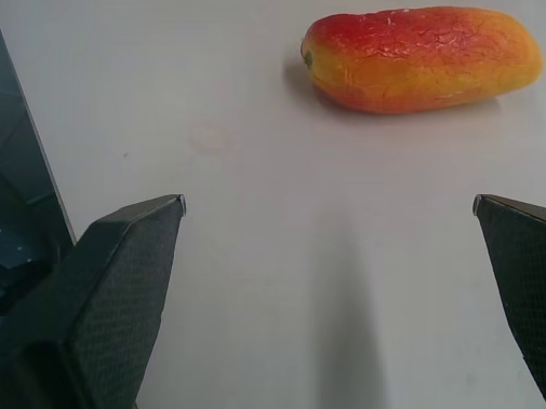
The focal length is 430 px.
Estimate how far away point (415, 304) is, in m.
0.152
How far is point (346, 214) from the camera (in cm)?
17.3
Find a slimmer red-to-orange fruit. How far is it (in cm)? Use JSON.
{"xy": [403, 59], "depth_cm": 17.7}
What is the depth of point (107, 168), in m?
0.166
